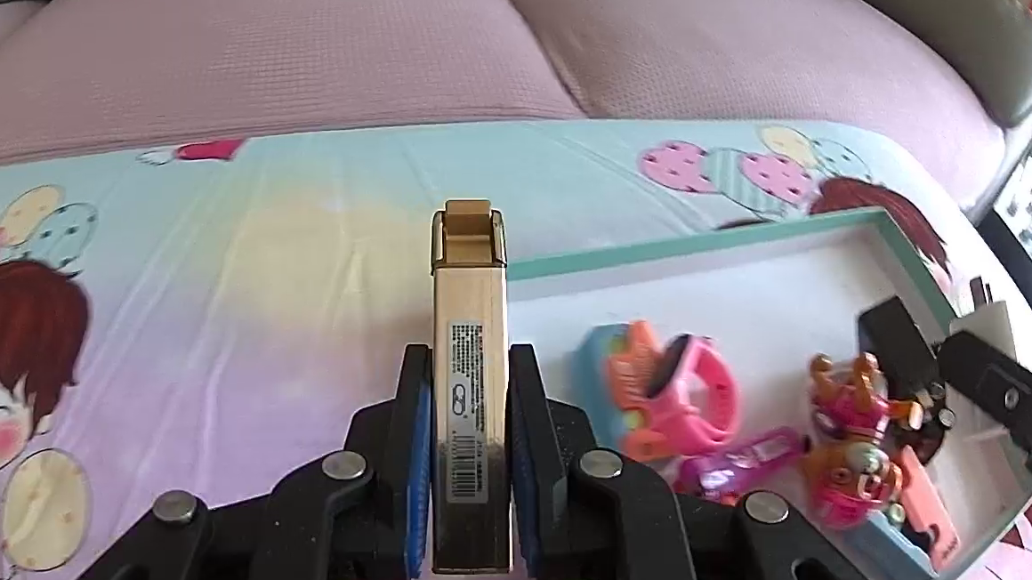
Which of these is closer to the viewer: the cartoon bedsheet @ (21,350) or the gold patterned lighter @ (471,519)? Tell me briefly.
=> Looks like the gold patterned lighter.
In the real world, how wide is the gold patterned lighter @ (471,519)? (in cm) Tell me briefly.
=> Looks like 1.4cm.
